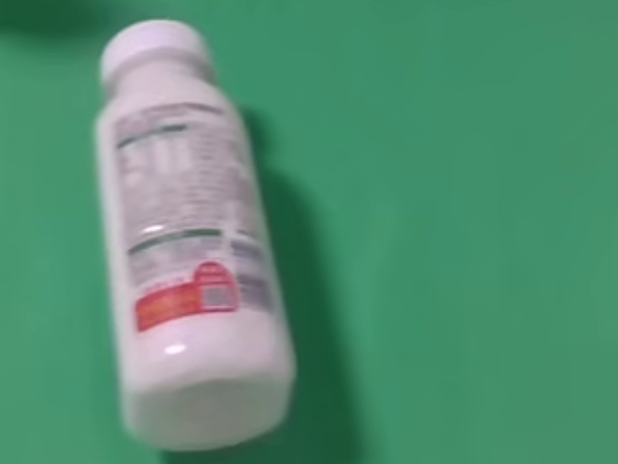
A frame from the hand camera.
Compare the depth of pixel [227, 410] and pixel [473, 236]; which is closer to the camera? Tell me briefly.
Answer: It's pixel [227, 410].
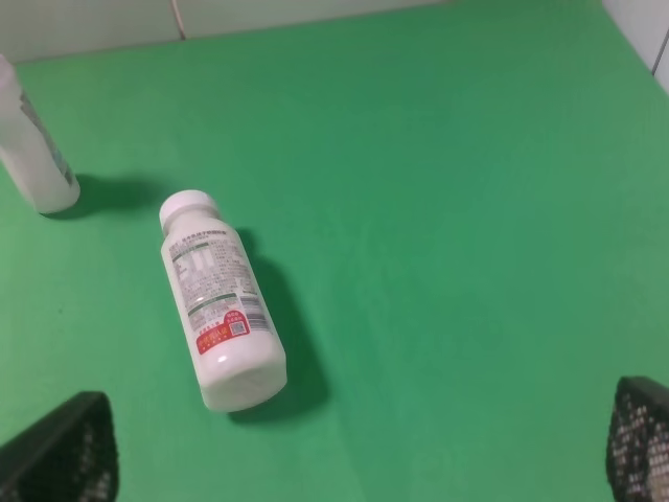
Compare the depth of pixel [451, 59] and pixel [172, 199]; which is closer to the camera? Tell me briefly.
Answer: It's pixel [172, 199].
